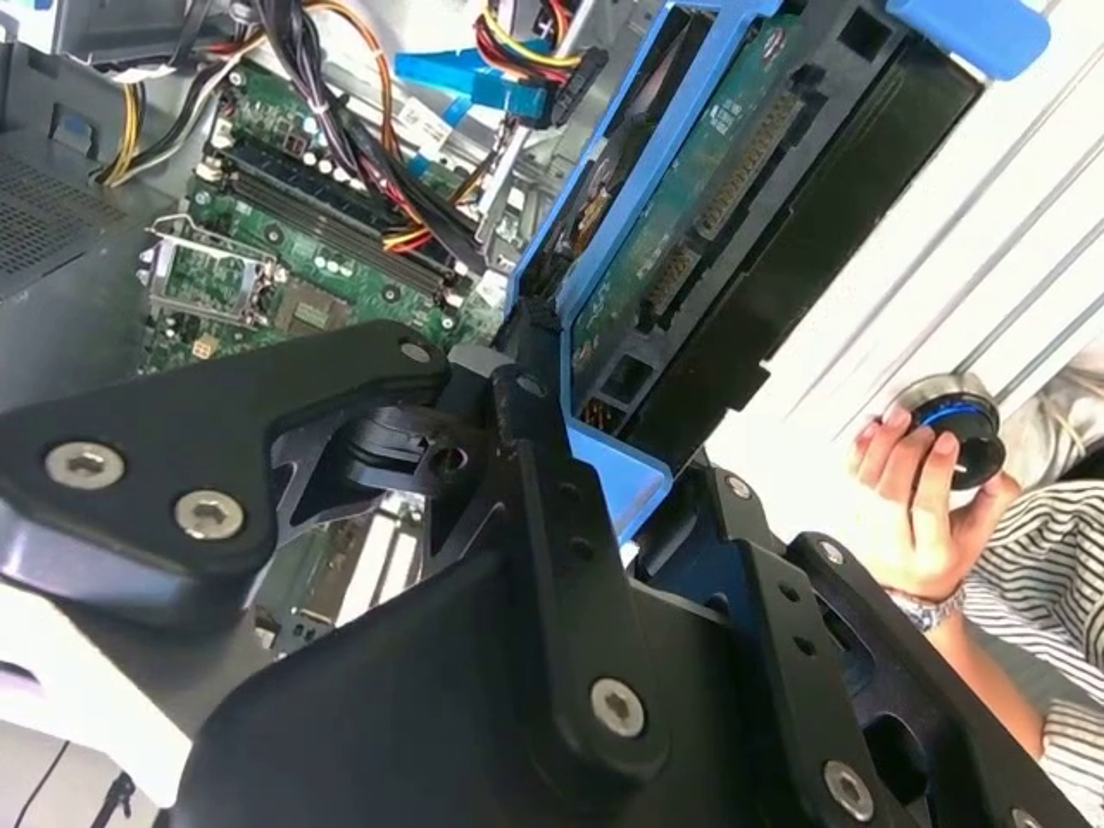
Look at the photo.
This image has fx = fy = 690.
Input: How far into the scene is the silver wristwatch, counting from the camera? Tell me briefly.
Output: Approximately 49.7 cm.
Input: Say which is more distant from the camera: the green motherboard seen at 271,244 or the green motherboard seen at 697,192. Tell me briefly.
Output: The green motherboard seen at 271,244, it's more distant.
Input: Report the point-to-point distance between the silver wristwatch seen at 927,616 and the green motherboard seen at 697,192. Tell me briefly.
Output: About 49.6 cm, straight-line.
